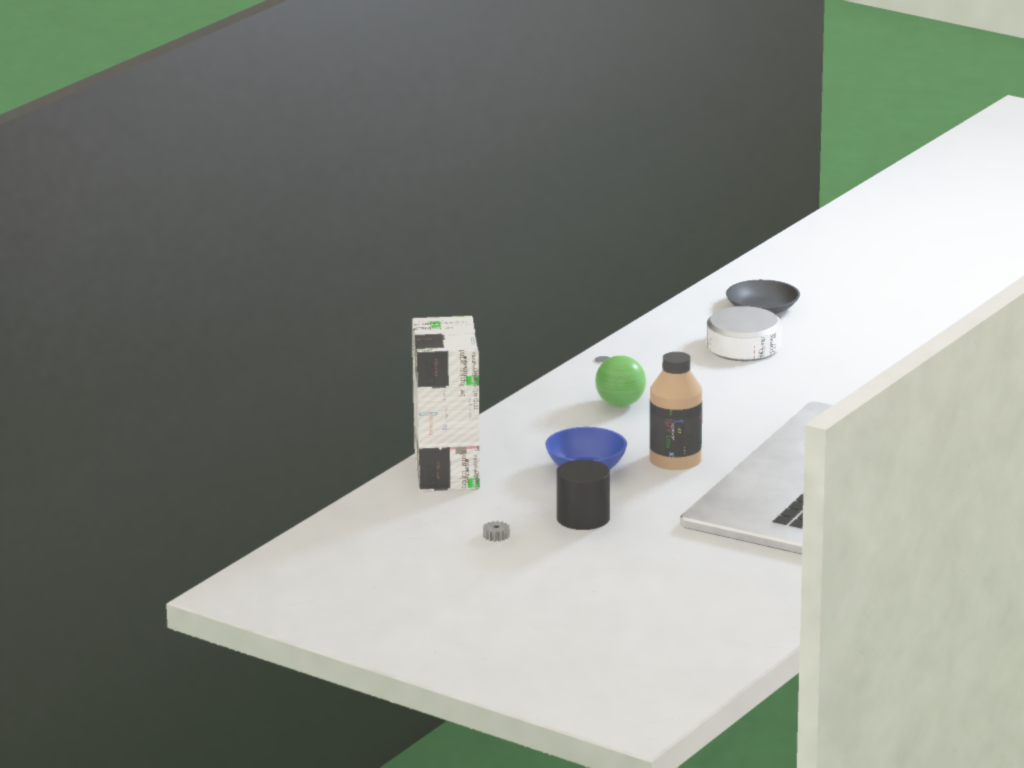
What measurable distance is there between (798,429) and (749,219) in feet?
3.699

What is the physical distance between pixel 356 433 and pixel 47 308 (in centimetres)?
63.0

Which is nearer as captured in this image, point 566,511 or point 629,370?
point 566,511

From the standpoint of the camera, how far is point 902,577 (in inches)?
134.04

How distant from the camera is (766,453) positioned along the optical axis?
4042 mm

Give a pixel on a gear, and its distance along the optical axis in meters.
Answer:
[496,531], 3.880 meters

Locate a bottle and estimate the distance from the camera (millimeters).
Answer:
(676, 415), 4008 millimeters

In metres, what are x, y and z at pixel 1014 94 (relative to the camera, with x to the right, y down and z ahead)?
(0.919, -0.530, 6.950)

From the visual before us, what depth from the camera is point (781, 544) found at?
3.854m

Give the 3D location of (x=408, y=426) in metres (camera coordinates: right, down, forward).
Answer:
(-0.125, 0.051, 4.598)

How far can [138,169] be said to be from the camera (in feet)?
13.275

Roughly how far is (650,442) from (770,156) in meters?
1.231

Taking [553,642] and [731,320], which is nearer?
[553,642]

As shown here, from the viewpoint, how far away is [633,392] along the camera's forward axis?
4157 millimetres

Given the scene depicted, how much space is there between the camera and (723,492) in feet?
12.978

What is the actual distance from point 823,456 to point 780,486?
2.445 feet

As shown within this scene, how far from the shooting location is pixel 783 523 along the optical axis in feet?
12.747

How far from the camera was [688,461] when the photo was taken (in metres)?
4.033

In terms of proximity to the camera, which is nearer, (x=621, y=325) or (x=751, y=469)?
(x=751, y=469)
